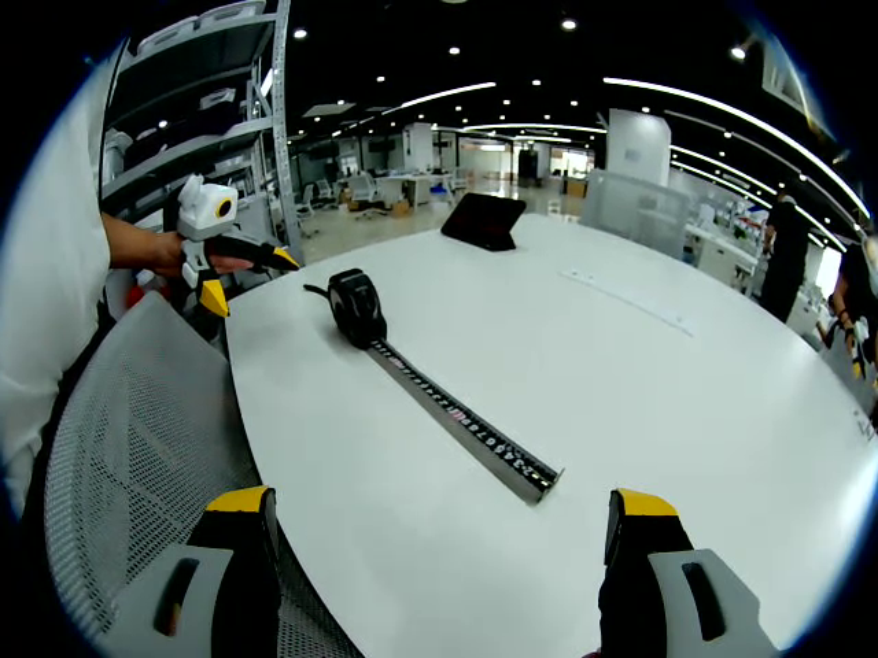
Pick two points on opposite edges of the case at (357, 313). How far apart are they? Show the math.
Physical span: about 9.7 cm
Edges: (344, 271), (369, 348)
Span in pixels = sqrt((369 - 344)^2 + (348 - 271)^2) = 81 px
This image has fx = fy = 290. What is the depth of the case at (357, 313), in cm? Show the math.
Depth = focal length * physical span / span in pixels = 290 * 9.7 / 81 = 34.7 cm
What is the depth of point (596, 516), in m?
0.17
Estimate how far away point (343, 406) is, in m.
0.27
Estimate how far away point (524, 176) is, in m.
4.58
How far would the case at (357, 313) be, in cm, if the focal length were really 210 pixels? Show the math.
Depth = focal length * physical span / span in pixels = 210 * 9.7 / 81 = 25.1 cm
